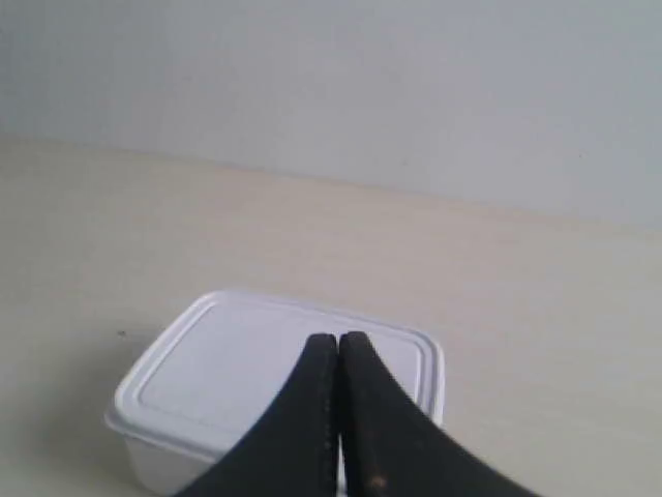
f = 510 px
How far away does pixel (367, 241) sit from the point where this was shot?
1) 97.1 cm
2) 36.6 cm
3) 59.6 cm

3

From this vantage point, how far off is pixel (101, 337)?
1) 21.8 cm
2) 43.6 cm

2

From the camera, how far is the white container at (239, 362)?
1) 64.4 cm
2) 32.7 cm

2

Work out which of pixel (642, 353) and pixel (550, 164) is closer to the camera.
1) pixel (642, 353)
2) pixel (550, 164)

1

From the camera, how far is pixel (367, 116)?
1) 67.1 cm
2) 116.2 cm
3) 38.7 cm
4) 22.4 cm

1

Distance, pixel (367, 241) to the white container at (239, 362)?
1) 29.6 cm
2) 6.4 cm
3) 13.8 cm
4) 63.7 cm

1

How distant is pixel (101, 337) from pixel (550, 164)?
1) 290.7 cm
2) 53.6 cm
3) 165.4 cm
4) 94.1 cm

2

